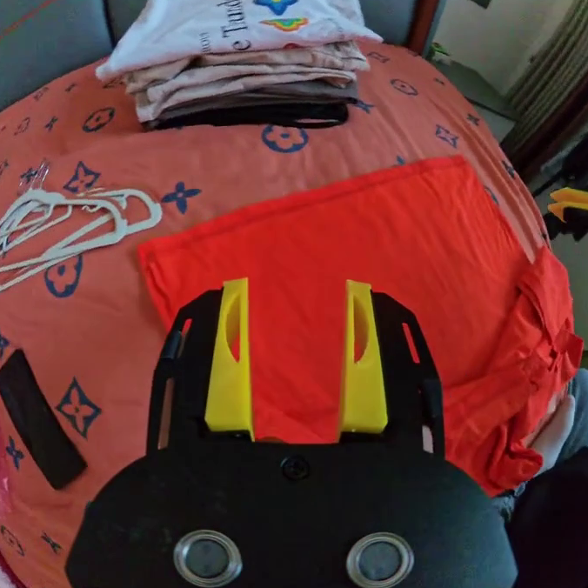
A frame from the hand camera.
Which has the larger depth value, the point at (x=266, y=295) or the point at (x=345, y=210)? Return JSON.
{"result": "point at (x=345, y=210)"}

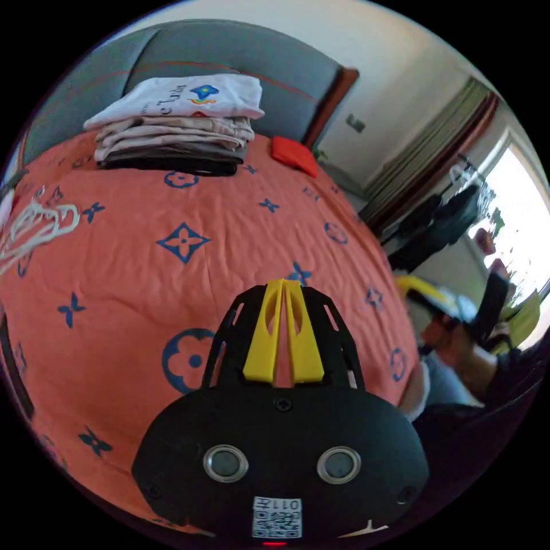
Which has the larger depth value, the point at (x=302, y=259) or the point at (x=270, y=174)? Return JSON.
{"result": "point at (x=270, y=174)"}

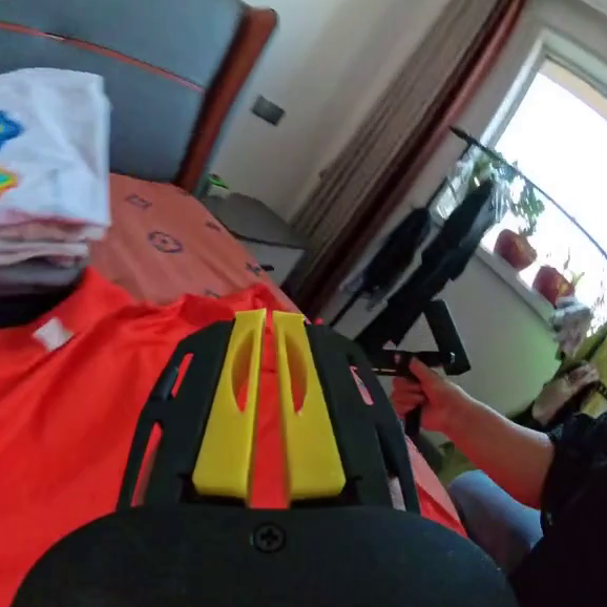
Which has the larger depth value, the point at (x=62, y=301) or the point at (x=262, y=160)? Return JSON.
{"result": "point at (x=262, y=160)"}

